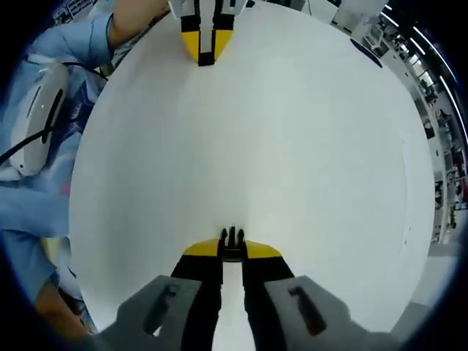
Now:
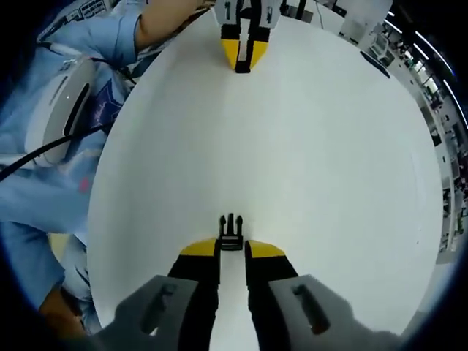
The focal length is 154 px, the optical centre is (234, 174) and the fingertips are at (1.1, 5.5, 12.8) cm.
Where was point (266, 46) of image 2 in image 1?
[231, 34]
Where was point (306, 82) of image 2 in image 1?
[280, 70]
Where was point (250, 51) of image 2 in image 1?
[214, 41]
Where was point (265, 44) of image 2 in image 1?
[230, 32]
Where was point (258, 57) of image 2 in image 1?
[222, 46]
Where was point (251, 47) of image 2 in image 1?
[214, 37]
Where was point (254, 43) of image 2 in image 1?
[216, 32]
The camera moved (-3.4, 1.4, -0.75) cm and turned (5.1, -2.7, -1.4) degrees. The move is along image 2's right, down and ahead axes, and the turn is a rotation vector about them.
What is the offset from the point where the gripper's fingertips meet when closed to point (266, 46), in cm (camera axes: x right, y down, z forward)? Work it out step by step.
In image 1: (231, 34)
Lens distortion: too large to triangulate
Estimated depth ≈ 14.3 cm
Right of the camera ≈ 4.1 cm
Down from the camera ≈ -16.3 cm
From the fingertips = (right, down, depth) − fingertips = (4.1, -16.3, 14.3) − (1.1, 5.5, 12.8) = (3.0, -21.8, 1.5) cm
Between the fingers? no
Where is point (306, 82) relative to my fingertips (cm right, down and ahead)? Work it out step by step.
In image 1: (280, 70)
Lens distortion: too large to triangulate
Estimated depth ≈ 17.7 cm
Right of the camera ≈ 10.4 cm
Down from the camera ≈ -13.2 cm
From the fingertips = (right, down, depth) − fingertips = (10.4, -13.2, 17.7) − (1.1, 5.5, 12.8) = (9.3, -18.7, 4.9) cm
Between the fingers? no
